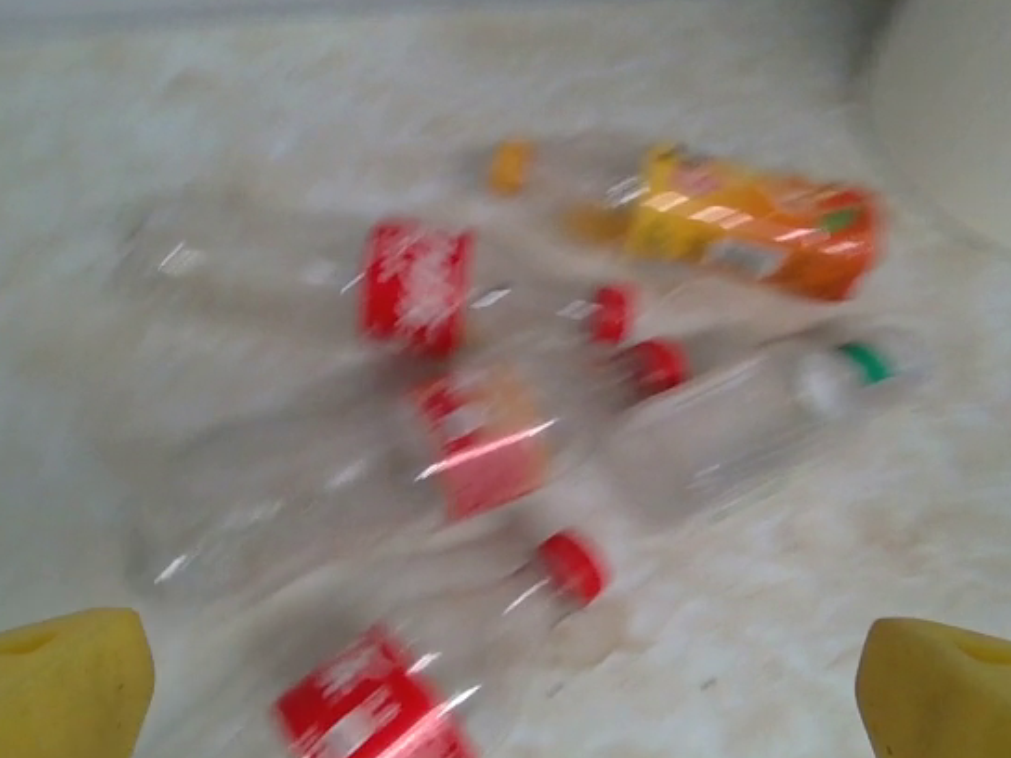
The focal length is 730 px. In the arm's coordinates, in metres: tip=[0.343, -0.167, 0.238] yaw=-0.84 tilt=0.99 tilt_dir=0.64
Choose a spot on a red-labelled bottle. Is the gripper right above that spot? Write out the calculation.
Red-labelled bottle: pixel (374, 731)
Going straight down, the gripper lands at: (431, 745)
Offset right in the image ≈ -0.018 m
Offset up in the image ≈ 0.004 m
Image right, in the arm's axes = (cos(yaw), sin(yaw)) = (cos(-0.84), sin(-0.84)) = (0.667, -0.745)
Image up, in the arm's axes = (-sin(yaw), cos(yaw)) = (0.745, 0.667)
Move = offset right * image right + offset up * image up = -0.018 * (0.667, -0.745) + 0.004 * (0.745, 0.667) = (-0.009, 0.016) m
Goal = tip + move = (0.343, -0.167) + (-0.009, 0.016) = (0.334, -0.151) m
Distance to move = sqrt((-0.009)^2 + 0.016^2) = 0.018 m
Lined up (within 0.02 m)? 0.018 < 0.02, so yes
